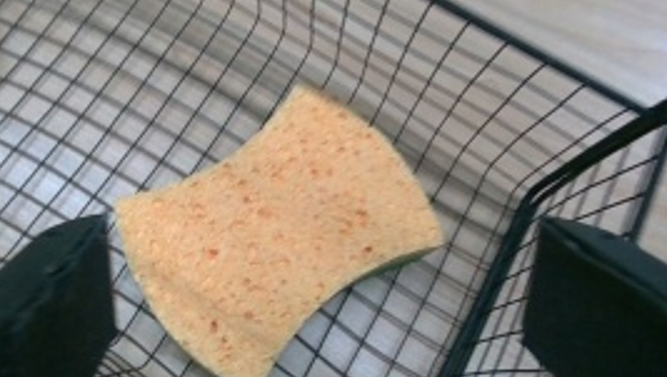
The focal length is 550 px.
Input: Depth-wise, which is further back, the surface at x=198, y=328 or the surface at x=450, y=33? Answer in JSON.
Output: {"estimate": "surface at x=450, y=33"}
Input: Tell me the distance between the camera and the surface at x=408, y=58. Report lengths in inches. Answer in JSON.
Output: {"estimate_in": 9.8}
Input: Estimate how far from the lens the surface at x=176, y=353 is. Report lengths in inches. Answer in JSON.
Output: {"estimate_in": 7.4}
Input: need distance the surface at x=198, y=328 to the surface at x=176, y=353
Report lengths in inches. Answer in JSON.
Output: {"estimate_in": 1.2}
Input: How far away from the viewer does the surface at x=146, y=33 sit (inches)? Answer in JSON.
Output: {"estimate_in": 9.2}
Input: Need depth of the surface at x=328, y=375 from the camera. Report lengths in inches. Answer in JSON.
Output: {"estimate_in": 7.6}
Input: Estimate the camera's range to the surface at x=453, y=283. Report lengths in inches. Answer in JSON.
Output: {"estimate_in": 8.4}
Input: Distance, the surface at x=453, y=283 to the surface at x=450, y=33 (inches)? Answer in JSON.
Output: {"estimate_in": 4.6}
